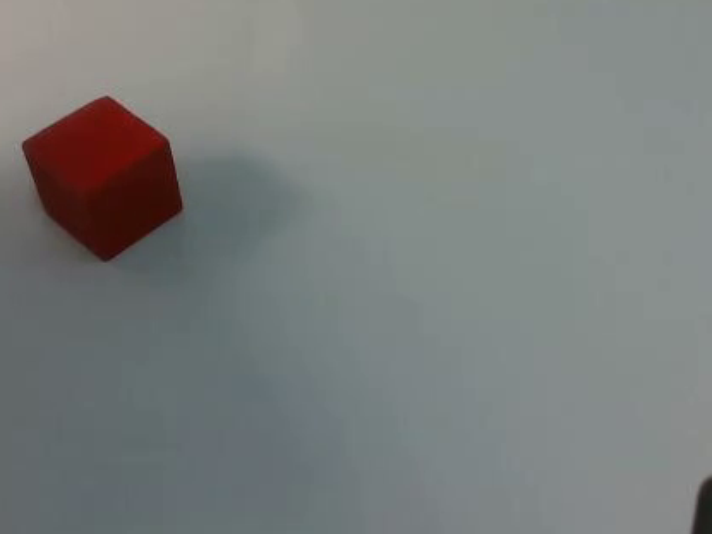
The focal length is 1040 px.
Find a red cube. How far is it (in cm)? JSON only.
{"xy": [100, 163], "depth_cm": 48.0}
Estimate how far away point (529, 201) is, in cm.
53.3
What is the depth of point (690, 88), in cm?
59.0
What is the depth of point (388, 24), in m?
0.631
